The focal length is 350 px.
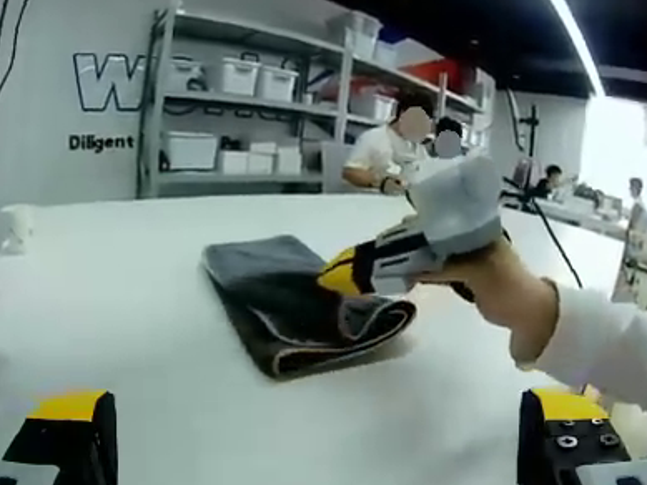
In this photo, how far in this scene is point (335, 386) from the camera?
31.0 cm

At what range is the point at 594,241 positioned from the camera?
1277mm

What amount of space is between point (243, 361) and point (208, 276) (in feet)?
0.725

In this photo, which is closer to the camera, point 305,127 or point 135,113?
point 135,113

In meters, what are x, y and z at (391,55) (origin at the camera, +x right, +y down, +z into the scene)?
(0.697, -1.877, 3.144)

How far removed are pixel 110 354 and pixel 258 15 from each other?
128.72 inches

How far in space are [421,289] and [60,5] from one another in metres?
2.974

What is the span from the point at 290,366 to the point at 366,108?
3.280 metres

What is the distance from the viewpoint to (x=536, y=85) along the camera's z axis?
509.4cm

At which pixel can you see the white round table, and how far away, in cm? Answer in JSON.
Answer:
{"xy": [192, 475], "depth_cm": 18.7}

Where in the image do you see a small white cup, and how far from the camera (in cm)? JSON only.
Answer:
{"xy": [22, 228], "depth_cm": 46.8}

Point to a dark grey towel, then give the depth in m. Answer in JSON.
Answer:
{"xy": [281, 296], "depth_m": 0.422}

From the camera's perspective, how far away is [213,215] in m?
0.954

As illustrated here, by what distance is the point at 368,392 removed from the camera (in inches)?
11.97

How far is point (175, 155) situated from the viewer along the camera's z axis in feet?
7.509

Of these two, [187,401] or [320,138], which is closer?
[187,401]

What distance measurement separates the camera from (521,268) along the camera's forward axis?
10.39 inches

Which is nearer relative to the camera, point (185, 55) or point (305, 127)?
point (185, 55)

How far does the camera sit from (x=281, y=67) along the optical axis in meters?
3.040

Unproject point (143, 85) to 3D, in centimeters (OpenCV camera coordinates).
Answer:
(-139.1, -122.7, 229.0)
